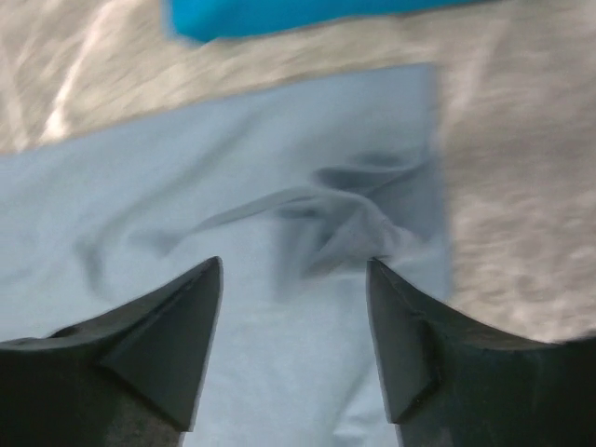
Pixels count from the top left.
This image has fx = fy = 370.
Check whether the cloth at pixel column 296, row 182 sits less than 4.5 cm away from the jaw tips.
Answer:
no
